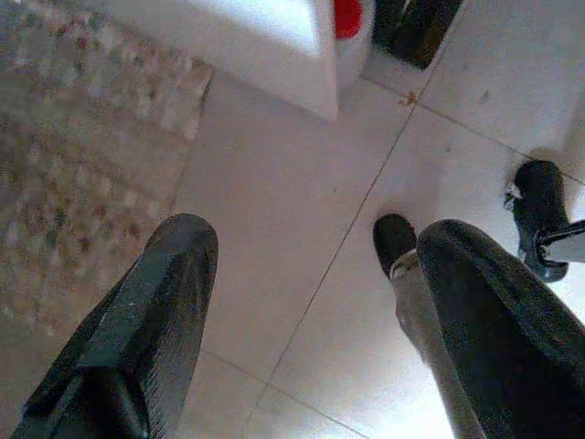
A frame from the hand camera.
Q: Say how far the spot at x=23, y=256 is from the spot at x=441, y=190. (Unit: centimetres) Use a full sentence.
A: Measured point to point, the spot at x=23, y=256 and the spot at x=441, y=190 are 78.1 centimetres apart.
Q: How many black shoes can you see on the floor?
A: Two black shoes.
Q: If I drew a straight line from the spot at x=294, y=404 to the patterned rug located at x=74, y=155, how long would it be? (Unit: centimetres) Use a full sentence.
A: A string stretched from the spot at x=294, y=404 to the patterned rug located at x=74, y=155 would measure 61.0 centimetres.
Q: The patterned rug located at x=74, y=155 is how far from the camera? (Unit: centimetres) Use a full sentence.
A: The distance between the lens and the patterned rug located at x=74, y=155 is 67.3 centimetres.
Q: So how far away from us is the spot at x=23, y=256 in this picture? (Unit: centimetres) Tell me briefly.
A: The spot at x=23, y=256 sits 71.9 centimetres from the camera.
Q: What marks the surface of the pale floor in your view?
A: Thin dark lines cross it, dividing it into large tiles.
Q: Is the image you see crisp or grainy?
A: It is grainy and somewhat blurry.
